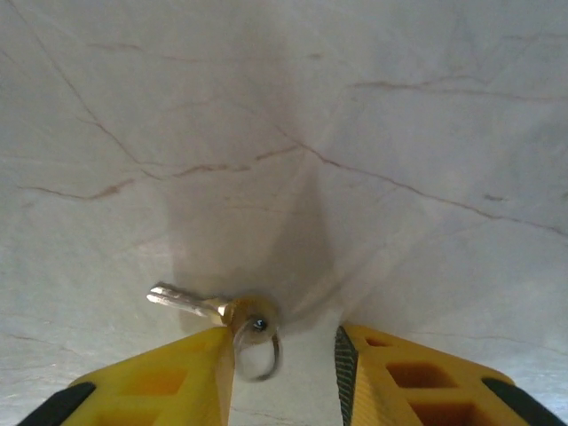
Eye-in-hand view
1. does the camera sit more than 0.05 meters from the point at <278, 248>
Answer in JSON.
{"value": true}
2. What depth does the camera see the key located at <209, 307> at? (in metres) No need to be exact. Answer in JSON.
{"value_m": 0.09}
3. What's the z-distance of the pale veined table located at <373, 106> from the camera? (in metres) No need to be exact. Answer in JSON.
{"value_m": 0.07}
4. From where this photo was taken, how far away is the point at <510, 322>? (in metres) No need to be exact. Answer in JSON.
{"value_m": 0.09}
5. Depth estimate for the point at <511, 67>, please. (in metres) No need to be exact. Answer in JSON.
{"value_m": 0.06}
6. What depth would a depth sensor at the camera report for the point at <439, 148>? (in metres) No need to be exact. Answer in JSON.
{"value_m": 0.07}
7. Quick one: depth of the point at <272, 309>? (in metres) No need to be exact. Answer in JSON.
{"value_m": 0.09}
